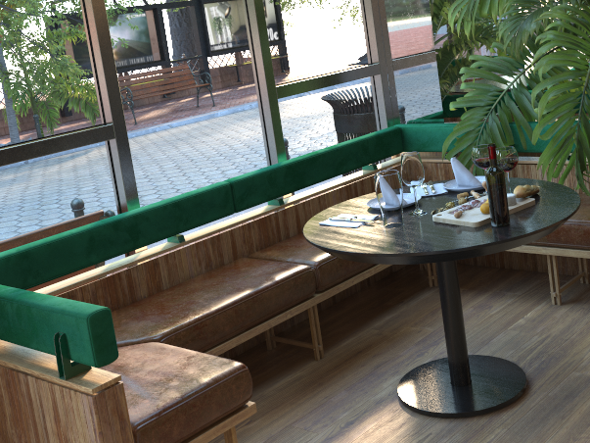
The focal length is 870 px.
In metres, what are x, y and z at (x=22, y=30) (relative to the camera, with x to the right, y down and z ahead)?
(-1.14, -0.80, 3.65)

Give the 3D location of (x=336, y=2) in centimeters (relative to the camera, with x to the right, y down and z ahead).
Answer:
(24, -129, 501)

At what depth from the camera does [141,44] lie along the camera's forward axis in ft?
13.4

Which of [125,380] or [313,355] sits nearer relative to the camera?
[125,380]

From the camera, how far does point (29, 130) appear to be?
12.2ft

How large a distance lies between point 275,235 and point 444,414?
57.4 inches

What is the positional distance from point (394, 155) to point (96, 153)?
193 centimetres

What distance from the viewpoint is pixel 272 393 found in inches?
153

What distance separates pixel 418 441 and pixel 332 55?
2.49 m

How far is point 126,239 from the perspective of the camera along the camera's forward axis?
3.85m

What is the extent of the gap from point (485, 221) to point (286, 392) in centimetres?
126

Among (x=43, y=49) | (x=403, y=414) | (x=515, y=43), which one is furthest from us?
(x=515, y=43)

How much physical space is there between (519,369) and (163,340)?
4.76 feet

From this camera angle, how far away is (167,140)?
166 inches

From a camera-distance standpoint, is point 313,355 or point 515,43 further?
point 515,43

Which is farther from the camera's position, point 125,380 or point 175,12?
point 175,12

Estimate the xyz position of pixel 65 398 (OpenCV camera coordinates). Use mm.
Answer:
(-674, 514, 2704)

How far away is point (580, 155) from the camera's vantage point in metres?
4.13

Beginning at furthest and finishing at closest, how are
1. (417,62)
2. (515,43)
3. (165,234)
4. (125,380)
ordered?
(417,62), (515,43), (165,234), (125,380)

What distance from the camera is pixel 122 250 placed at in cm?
384

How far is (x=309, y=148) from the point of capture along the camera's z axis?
4927mm

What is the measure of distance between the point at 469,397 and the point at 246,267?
1.22 meters

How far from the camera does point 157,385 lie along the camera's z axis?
296 centimetres
